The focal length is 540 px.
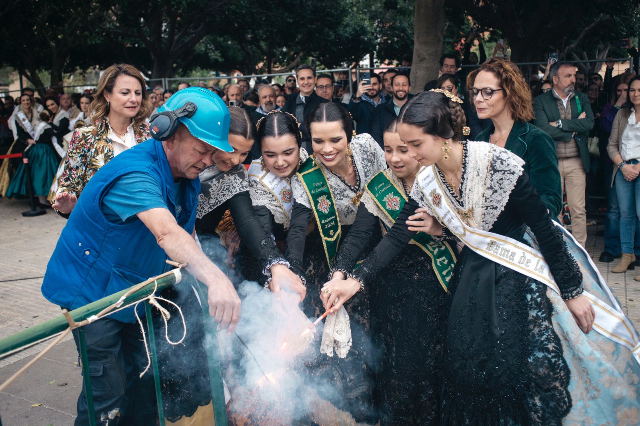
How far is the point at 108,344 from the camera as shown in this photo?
7.65ft

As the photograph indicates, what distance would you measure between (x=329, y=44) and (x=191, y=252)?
70.1 feet

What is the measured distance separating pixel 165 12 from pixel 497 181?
20.4 meters

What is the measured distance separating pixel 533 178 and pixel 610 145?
150 inches

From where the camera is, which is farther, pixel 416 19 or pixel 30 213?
pixel 30 213

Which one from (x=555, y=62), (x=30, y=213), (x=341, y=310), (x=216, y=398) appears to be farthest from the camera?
(x=30, y=213)

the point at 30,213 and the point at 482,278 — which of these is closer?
the point at 482,278

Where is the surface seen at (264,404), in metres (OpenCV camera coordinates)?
(-0.30, 1.03, 2.93)

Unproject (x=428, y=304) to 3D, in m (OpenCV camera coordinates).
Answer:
(0.57, 0.48, 2.85)

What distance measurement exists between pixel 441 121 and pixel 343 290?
95 centimetres

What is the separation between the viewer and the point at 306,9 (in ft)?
67.8

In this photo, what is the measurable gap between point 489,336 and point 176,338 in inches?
62.3

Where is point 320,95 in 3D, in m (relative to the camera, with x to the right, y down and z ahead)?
(0.01, -1.65, 7.61)

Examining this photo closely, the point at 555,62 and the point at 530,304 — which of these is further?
the point at 555,62

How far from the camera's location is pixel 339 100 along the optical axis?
30.3ft

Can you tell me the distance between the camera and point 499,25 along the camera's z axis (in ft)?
39.1

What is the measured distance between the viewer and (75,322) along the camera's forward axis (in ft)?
5.61

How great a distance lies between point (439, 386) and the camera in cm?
271

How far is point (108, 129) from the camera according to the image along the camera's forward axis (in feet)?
11.8

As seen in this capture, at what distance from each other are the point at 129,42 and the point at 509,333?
2454cm

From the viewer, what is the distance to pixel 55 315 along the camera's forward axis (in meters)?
5.27

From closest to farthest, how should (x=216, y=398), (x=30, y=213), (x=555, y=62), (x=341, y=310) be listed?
(x=216, y=398) < (x=341, y=310) < (x=555, y=62) < (x=30, y=213)

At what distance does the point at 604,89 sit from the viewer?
7.57 meters
